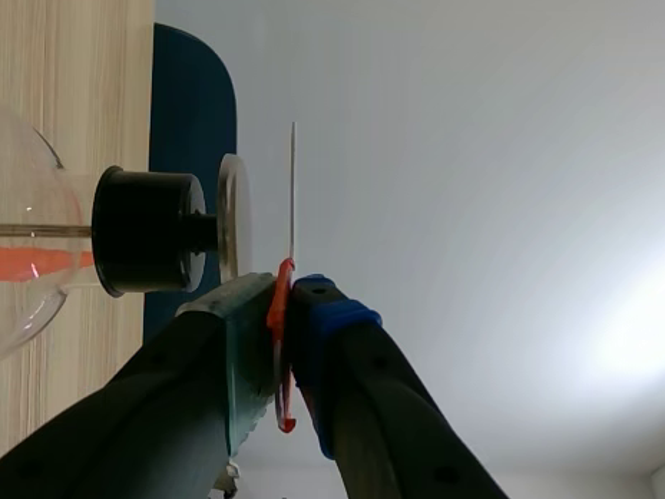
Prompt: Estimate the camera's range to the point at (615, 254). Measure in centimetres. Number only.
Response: 149.5

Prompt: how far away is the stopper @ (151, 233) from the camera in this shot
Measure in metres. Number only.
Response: 0.162

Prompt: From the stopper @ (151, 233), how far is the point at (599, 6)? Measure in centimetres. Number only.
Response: 112.7

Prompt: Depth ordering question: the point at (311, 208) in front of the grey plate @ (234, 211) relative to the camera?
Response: no

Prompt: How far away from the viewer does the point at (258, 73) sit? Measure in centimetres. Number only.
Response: 114.7

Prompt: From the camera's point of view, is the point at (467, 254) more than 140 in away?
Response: no

